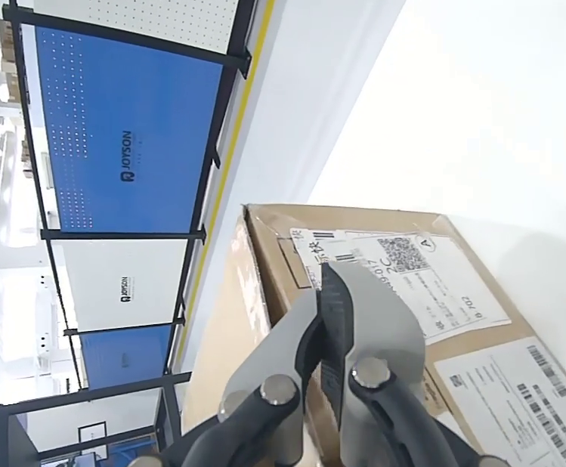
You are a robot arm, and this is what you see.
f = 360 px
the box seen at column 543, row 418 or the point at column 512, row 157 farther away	the point at column 512, row 157
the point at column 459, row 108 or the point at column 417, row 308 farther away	the point at column 459, row 108
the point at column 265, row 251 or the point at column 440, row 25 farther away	the point at column 440, row 25
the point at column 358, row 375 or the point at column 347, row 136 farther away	the point at column 347, row 136
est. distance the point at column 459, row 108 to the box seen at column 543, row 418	21.3 cm
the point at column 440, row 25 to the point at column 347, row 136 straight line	14.3 cm
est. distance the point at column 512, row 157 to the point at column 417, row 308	12.9 cm
